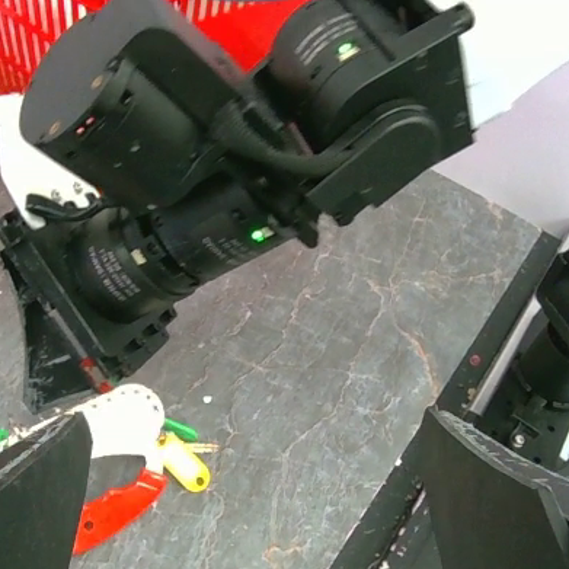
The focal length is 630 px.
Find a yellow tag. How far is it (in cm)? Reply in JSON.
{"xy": [182, 463], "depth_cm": 45.8}
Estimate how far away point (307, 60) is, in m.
0.250
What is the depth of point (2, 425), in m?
0.459
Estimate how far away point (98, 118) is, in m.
0.211
